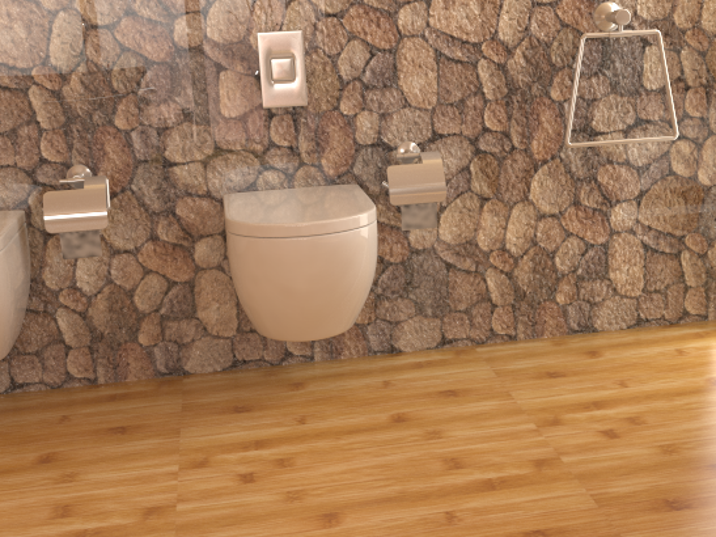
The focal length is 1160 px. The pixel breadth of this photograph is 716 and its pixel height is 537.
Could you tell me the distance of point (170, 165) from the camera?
3137 millimetres

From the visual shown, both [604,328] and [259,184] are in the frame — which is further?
[604,328]

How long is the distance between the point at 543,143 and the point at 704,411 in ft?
2.99

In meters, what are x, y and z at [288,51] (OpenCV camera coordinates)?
(-0.18, -0.58, 3.10)

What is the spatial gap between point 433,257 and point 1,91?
4.03 ft

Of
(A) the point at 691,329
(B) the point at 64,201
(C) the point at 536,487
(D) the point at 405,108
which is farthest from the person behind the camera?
(A) the point at 691,329

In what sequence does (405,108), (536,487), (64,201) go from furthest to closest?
1. (405,108)
2. (64,201)
3. (536,487)

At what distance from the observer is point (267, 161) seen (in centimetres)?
317

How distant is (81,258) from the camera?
10.4ft

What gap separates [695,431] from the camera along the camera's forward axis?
2643 mm

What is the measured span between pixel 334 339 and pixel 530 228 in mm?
644

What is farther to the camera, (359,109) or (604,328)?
(604,328)

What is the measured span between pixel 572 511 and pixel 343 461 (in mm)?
566

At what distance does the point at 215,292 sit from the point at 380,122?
0.65m

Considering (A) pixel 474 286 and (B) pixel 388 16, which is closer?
(B) pixel 388 16

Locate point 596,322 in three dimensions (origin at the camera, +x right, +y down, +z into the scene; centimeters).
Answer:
(70, 16, 340)

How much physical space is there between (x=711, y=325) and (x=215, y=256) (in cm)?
148

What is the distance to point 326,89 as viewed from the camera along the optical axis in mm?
3142

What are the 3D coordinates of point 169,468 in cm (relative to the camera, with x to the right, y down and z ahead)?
(-42, 45, 266)

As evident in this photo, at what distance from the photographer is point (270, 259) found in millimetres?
2736

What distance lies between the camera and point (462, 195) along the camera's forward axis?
326 centimetres

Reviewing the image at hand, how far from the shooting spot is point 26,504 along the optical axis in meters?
2.52

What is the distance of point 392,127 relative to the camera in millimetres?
3188
